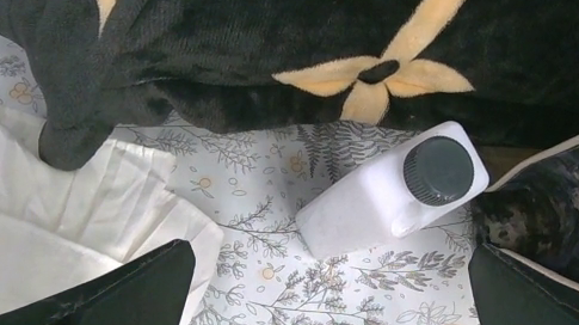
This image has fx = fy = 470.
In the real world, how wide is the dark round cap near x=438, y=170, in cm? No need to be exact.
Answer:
4
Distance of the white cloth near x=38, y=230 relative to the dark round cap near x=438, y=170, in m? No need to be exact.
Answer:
0.25
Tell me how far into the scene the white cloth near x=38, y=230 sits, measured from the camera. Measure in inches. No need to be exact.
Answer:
11
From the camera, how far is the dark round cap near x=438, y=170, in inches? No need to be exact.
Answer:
9
